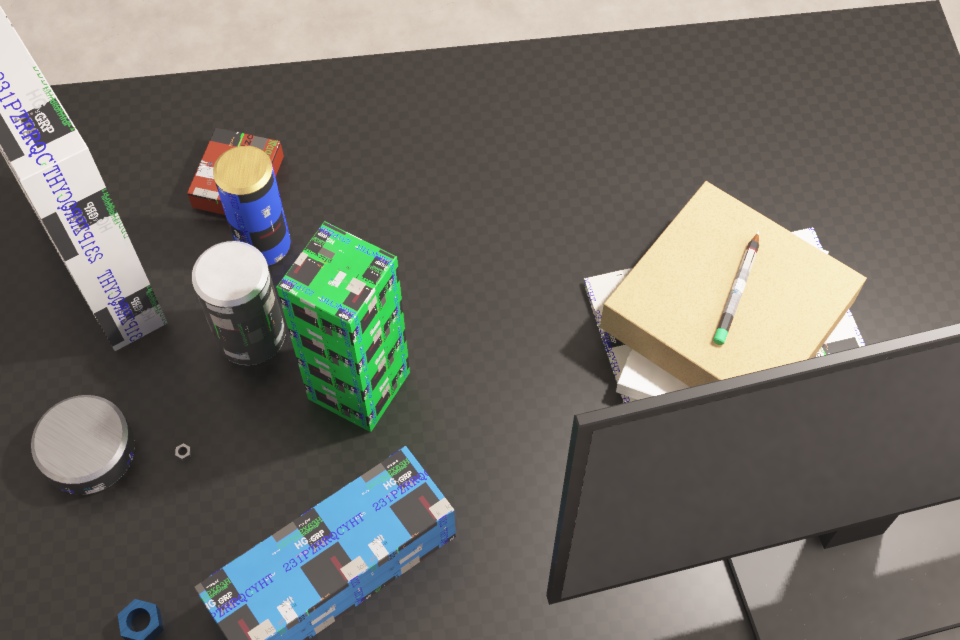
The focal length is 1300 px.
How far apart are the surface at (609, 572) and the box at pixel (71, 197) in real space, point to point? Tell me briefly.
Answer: Approximately 50.8 centimeters.
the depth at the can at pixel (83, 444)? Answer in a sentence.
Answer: The depth is 113.9 centimeters.
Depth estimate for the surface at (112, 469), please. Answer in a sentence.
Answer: Its depth is about 113.6 centimeters.
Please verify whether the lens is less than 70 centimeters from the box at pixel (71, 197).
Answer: No
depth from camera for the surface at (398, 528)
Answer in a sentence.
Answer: I'd estimate 106.5 centimeters.
